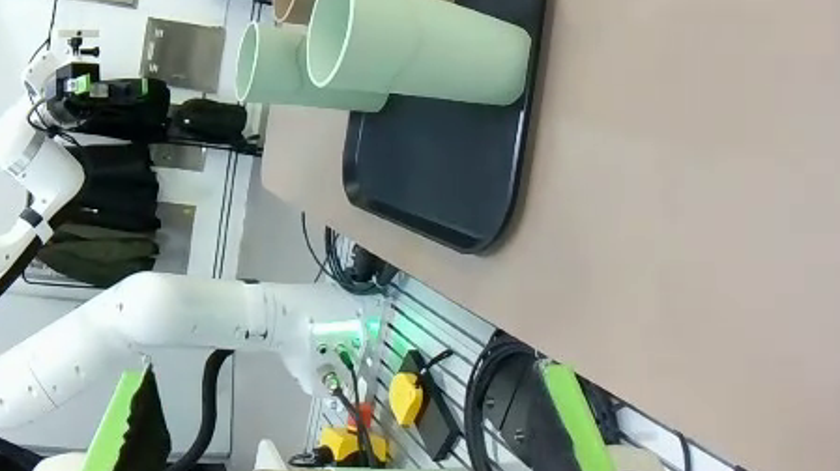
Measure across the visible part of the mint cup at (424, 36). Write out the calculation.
True span: about 16.8 cm
Endpoints: (310, 26), (530, 47)
Span in pixels = sqrt((530 - 310)^2 + (47 - 26)^2) = 221 px
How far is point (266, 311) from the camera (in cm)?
99.5
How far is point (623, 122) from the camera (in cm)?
40.6
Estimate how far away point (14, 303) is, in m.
4.076
